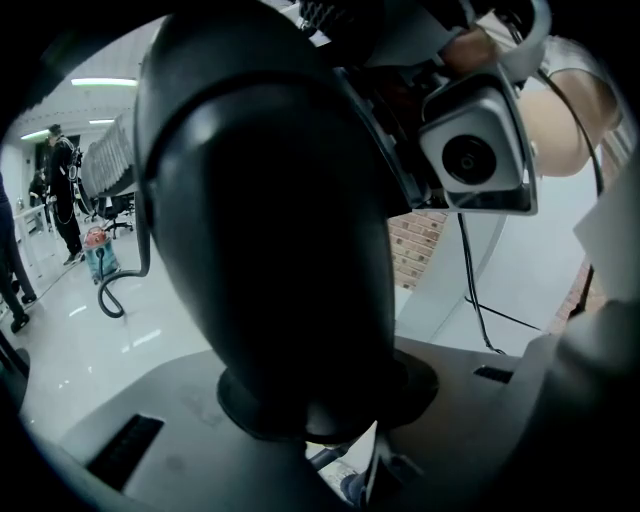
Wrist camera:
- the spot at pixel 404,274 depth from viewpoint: 101.1 cm.
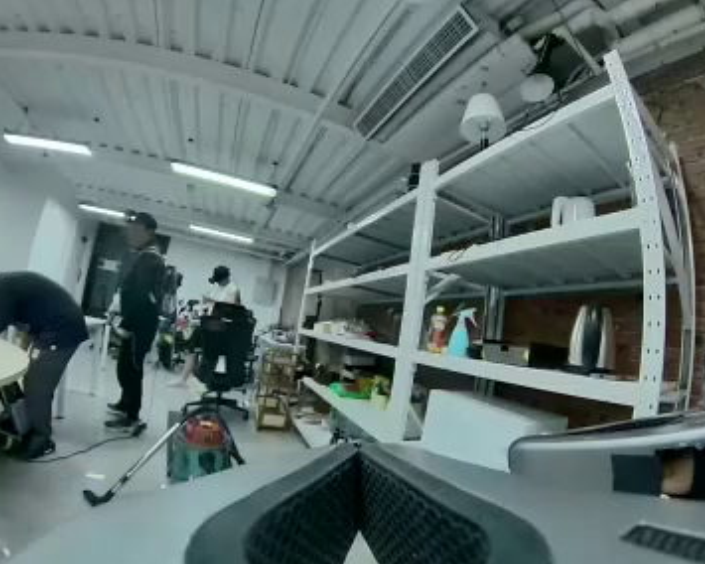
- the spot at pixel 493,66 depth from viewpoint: 136.9 cm.
